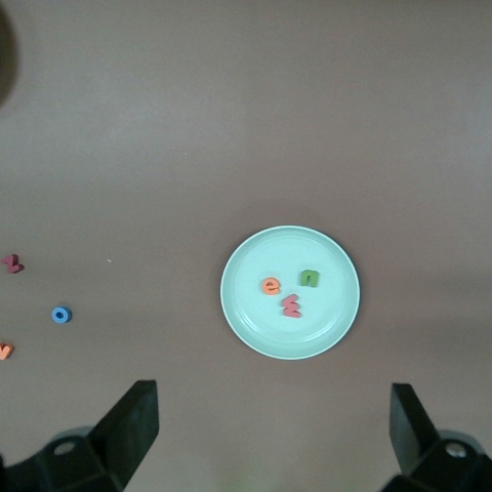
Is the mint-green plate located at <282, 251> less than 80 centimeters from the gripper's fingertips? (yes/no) Yes
